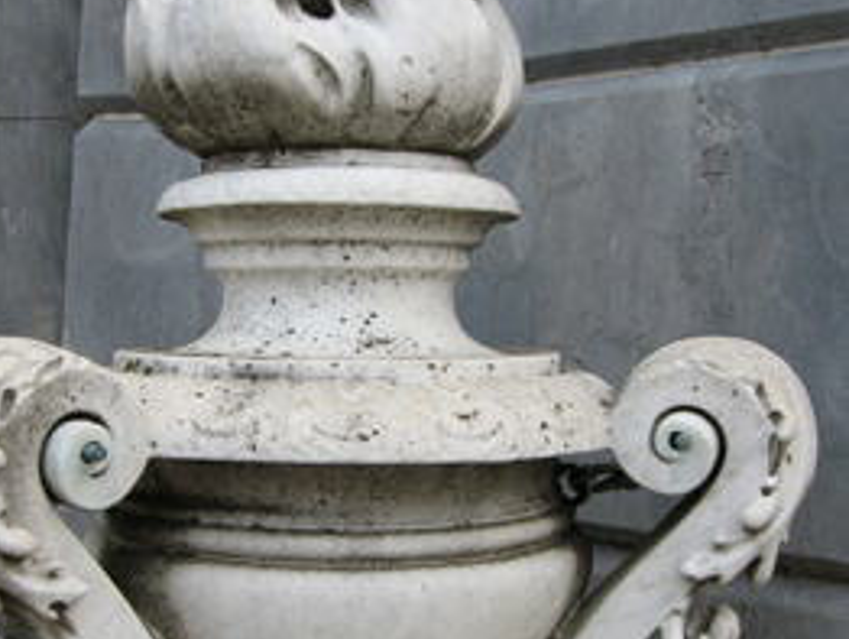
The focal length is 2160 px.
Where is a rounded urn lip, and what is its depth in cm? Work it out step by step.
Position in the image: (341, 186)
Edges: (173, 186), (513, 196)
Apparent size = √((513 - 173)² + (196 - 186)²) = 340 px
True size ≈ 27.4 cm
Depth = focal length · true size / apparent size = 2160 · 27.4 / 340 = 174.1 cm
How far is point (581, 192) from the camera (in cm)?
231.5
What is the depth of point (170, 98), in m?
1.788
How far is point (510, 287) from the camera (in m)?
2.385
